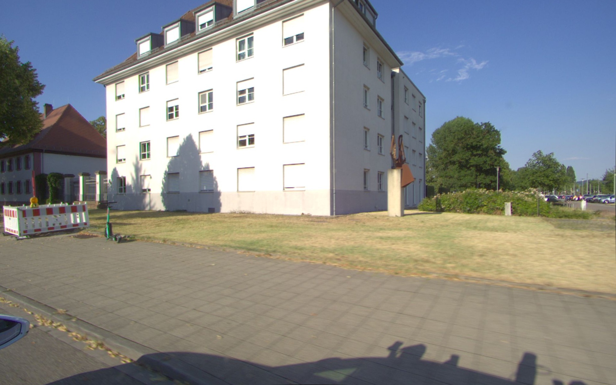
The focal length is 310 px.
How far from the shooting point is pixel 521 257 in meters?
6.74

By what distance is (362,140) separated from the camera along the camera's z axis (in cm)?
2060

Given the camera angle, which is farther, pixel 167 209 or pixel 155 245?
pixel 167 209

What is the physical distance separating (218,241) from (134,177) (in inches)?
864

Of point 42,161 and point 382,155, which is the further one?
point 42,161

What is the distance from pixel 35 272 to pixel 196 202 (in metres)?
16.6

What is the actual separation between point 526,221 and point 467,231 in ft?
27.6

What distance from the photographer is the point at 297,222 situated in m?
14.6

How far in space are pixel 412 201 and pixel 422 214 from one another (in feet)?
40.3

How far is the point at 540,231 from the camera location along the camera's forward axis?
1211 cm

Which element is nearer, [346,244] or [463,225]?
[346,244]

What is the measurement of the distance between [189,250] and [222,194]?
13.3 m

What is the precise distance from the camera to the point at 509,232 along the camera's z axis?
11546mm

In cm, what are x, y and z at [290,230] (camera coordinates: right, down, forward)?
(-66, 114, 1182)

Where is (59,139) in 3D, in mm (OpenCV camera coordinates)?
(-32527, -7367, 41102)

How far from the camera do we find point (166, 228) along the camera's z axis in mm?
12681

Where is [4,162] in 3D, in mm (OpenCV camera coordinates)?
(-43527, -4936, 45153)

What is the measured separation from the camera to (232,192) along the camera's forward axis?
20850 mm

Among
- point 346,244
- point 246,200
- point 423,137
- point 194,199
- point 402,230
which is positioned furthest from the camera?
point 423,137

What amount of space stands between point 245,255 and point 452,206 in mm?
18605

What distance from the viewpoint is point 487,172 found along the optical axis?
69353mm

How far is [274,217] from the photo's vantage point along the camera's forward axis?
54.1ft

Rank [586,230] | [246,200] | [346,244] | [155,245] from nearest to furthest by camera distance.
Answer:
1. [346,244]
2. [155,245]
3. [586,230]
4. [246,200]
